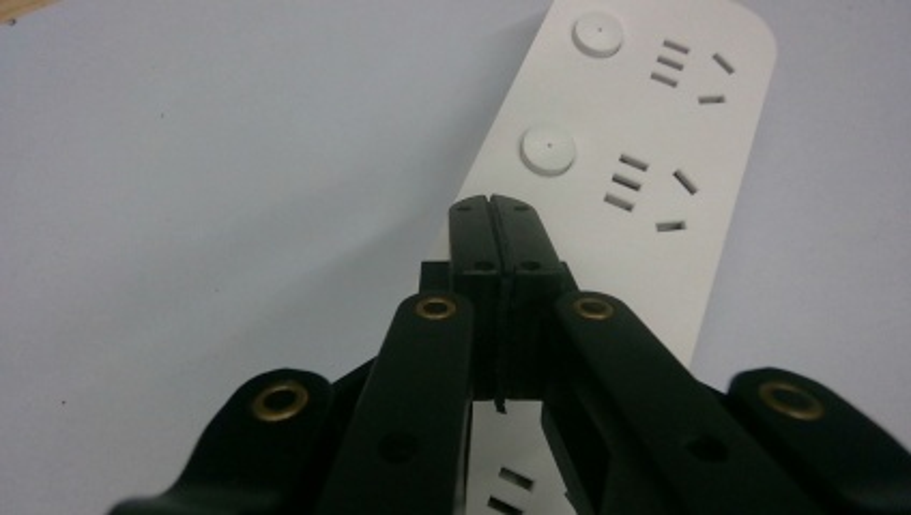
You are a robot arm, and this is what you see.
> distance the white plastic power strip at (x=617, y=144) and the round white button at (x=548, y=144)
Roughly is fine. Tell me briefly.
Somewhere around 2 cm.
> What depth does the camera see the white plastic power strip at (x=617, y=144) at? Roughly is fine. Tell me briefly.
13 cm, roughly.
